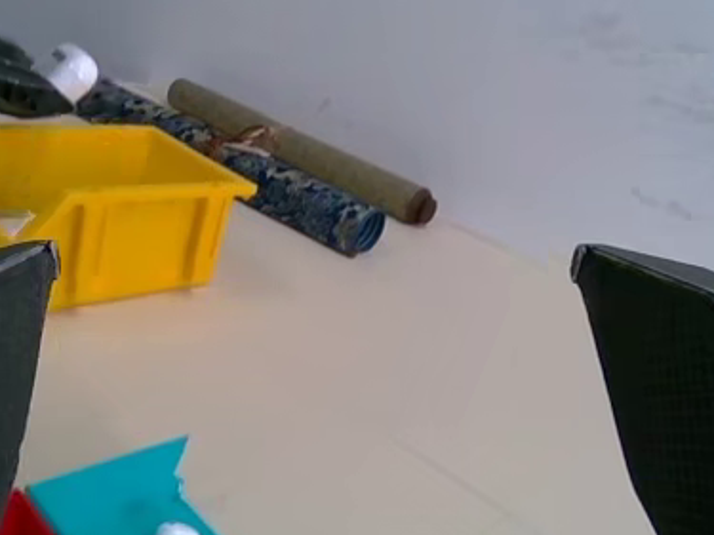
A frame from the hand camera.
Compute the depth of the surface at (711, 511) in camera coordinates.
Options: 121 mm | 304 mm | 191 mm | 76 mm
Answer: 76 mm
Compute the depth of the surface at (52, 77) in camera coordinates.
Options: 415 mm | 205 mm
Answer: 415 mm
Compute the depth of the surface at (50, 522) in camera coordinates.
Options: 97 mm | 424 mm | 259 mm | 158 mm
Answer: 259 mm
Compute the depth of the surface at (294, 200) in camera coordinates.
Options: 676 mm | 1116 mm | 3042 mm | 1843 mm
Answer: 676 mm
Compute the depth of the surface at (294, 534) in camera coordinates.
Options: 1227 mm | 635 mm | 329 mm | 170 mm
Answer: 329 mm
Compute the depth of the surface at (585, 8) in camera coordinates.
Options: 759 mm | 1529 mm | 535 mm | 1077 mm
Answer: 759 mm
